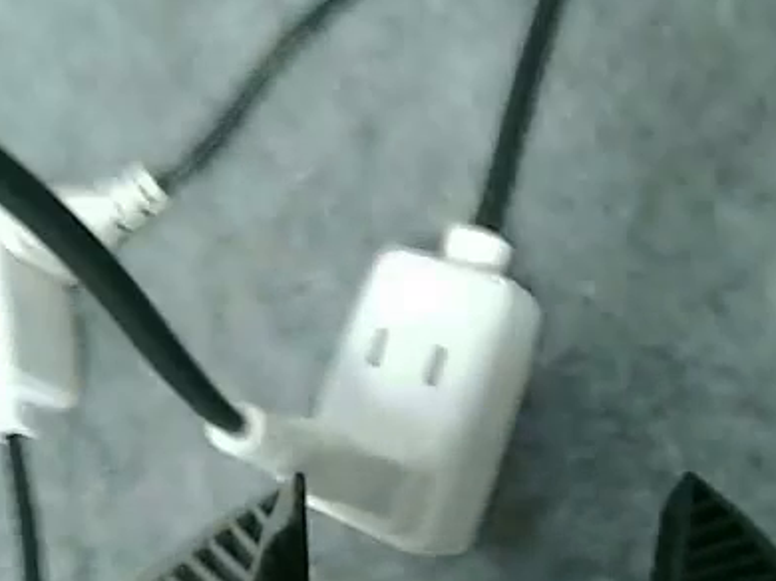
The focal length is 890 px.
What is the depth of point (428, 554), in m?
0.155
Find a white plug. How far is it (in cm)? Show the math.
Position in the image: (396, 452)
Endpoints: (324, 511), (498, 238)
Size in pixels = sqrt((498 - 324)^2 + (511 - 238)^2) = 324 px
Real size ≈ 5.7 cm
Distance from the camera = focal length * real size / size in pixels = 890 * 5.7 / 324 = 15.7 cm
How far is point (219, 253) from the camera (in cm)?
20.8
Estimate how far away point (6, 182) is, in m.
0.089
